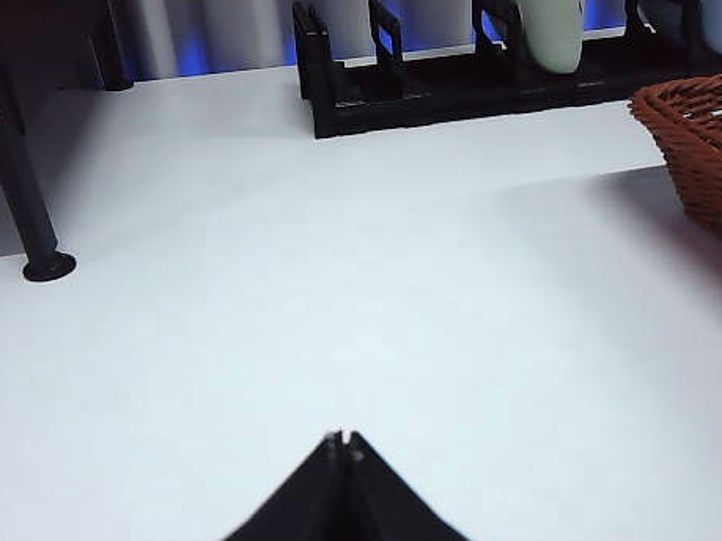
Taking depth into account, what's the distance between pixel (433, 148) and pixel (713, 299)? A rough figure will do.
About 24 centimetres.
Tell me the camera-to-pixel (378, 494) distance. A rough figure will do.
About 10 centimetres.
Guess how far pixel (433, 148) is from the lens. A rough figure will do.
I'd estimate 53 centimetres.
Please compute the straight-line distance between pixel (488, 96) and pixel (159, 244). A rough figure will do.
29 centimetres or so.
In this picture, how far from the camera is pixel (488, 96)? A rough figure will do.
Roughly 58 centimetres.
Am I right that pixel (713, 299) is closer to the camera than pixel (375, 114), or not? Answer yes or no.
Yes.
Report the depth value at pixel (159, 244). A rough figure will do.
Somewhere near 43 centimetres.
